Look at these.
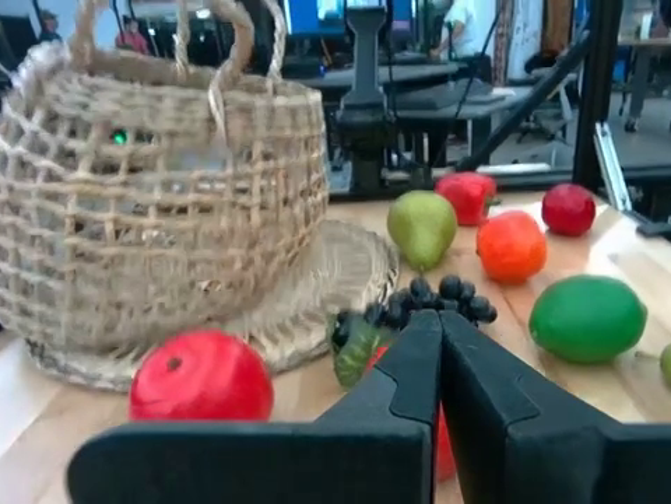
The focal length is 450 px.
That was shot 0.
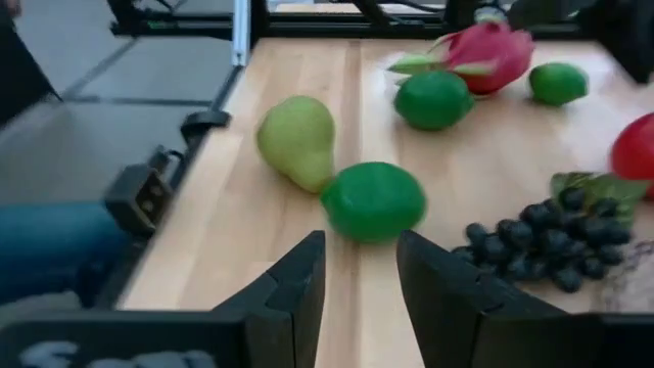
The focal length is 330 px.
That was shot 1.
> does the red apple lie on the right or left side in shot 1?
Right
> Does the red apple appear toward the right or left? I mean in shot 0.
Right
